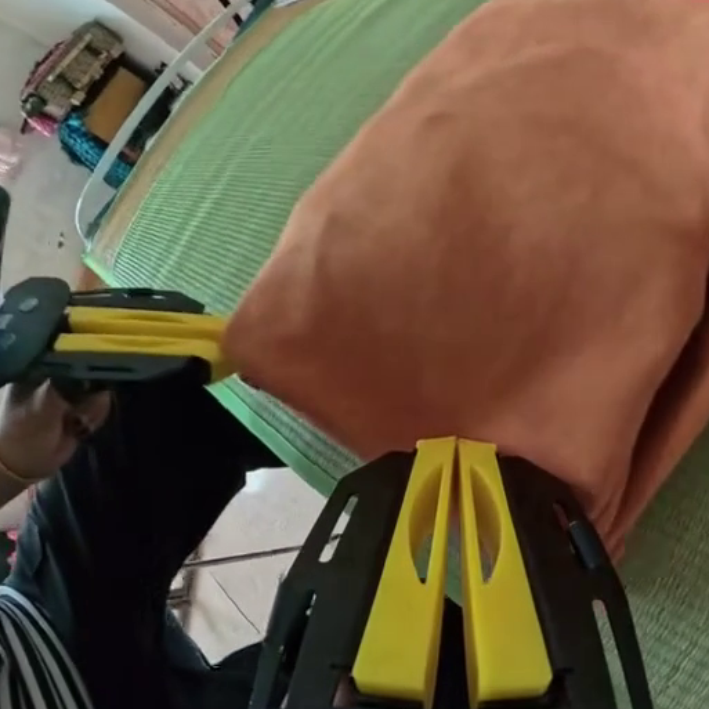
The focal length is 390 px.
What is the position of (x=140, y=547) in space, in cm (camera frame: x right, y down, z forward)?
(-25.1, 19.3, 37.3)

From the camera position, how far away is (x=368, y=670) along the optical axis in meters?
0.05

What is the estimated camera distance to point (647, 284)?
0.12m

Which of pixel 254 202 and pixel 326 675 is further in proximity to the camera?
pixel 254 202

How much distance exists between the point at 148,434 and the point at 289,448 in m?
0.23

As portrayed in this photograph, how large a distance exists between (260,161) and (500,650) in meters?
0.58

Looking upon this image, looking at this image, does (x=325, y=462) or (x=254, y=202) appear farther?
(x=254, y=202)

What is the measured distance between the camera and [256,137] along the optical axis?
0.55 metres

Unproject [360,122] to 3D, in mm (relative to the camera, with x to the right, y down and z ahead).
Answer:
(-7, -258, 408)

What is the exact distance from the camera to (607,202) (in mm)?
138

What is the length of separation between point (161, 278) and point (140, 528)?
1.116 feet

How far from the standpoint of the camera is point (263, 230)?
427 millimetres

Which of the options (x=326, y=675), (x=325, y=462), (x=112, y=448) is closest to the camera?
(x=326, y=675)

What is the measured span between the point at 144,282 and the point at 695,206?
2.195 ft

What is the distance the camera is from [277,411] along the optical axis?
0.30 metres

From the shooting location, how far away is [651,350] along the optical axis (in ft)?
0.39

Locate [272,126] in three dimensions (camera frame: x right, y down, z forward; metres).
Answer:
(-0.132, -0.333, 0.536)

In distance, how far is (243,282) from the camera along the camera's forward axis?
405 mm

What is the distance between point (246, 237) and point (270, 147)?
0.16 meters

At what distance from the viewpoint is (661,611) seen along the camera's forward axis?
11.5 cm

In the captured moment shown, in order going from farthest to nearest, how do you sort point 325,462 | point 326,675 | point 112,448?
point 112,448
point 325,462
point 326,675

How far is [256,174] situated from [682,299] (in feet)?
1.65
